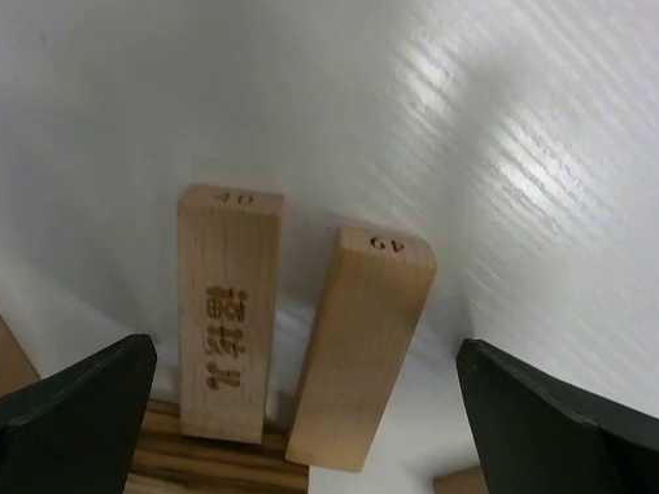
Who's farther from the camera here, pixel x=96, y=9 or pixel x=65, y=401?
=> Pixel x=96, y=9
What is the Euclidean distance between pixel x=596, y=199 and pixel x=65, y=401 (metres)?
=> 0.131 m
Pixel x=527, y=226 — depth (metres)?
=> 0.136 m
Determine the distance from pixel x=527, y=226 to pixel x=353, y=392. Use metres.
=> 0.065 m
Find the real distance, not the image one, between pixel x=96, y=9 and pixel x=519, y=165. Use metres.
=> 0.106 m
From this vantage point, how far off is pixel x=596, y=199 (metres)?
=> 0.133 m
